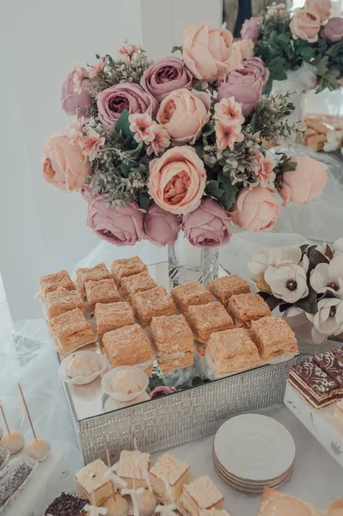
the layered pastry square at <232, 350> breadth: 7.4 cm
the white cupcake liner at <82, 377> size along longest axis: 8.5 cm
the glass vase at <192, 262> width: 10.3 cm
the white round plate at <254, 447>_width: 13.1 cm
breadth of the floral arrangement in background at <179, 143>: 46.8 cm
range to the floral arrangement in background at <179, 143>: 119.2 cm
point-to-point distance the glass vase at <192, 262>–the white cupcake liner at <82, 377>: 38.3 cm
